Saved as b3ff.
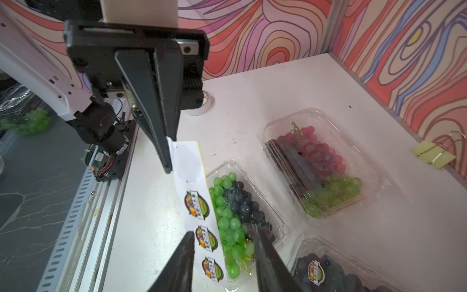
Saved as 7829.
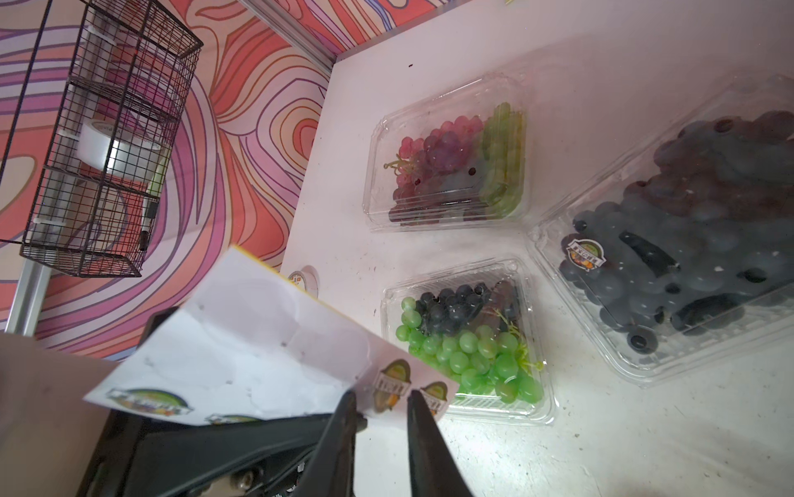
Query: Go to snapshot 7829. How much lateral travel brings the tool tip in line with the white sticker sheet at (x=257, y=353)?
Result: Should be 3.6 centimetres left.
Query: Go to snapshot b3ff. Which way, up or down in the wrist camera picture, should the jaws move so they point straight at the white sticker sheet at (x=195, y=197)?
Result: Up, in the image.
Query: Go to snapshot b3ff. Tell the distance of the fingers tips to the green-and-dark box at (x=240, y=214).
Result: It's 21.5 centimetres.
